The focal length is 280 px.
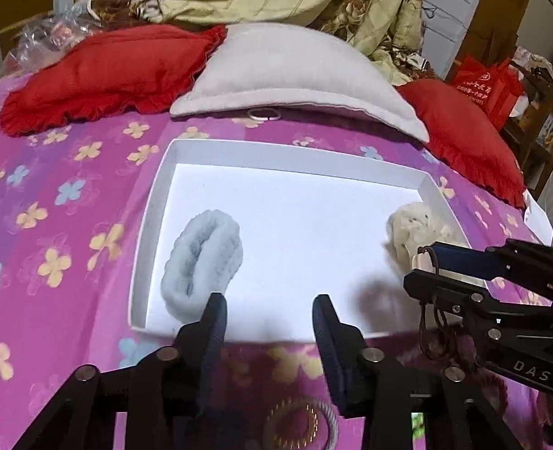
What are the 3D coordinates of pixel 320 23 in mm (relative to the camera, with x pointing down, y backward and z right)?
(-673, -753, 151)

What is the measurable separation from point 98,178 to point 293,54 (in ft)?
1.08

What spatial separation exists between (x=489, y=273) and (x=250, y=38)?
464 millimetres

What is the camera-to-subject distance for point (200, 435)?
0.475ft

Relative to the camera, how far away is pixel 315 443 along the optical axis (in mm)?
154

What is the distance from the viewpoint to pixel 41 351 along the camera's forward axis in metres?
0.14

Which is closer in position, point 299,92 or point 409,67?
point 299,92

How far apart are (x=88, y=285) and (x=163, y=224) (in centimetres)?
9.1

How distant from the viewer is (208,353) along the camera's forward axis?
0.257ft

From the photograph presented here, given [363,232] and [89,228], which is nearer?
[89,228]

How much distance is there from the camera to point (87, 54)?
1.063 feet

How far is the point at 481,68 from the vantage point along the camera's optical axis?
907 millimetres

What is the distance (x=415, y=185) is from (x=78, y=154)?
18.04 inches

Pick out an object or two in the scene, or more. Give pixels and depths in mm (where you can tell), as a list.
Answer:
- cream dotted scrunchie [413, 230]: 257 mm
- grey pillow [295, 74]: 370 mm
- coiled gold-beaded hair tie [302, 435]
- metal ring [261, 115]
- light-blue fluffy scrunchie [204, 263]: 180 mm
- white tray [154, 193]: 234 mm

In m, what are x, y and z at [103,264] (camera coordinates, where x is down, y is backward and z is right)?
(0.033, -0.205, -0.148)

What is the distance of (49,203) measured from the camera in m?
0.23

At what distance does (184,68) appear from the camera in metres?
0.37
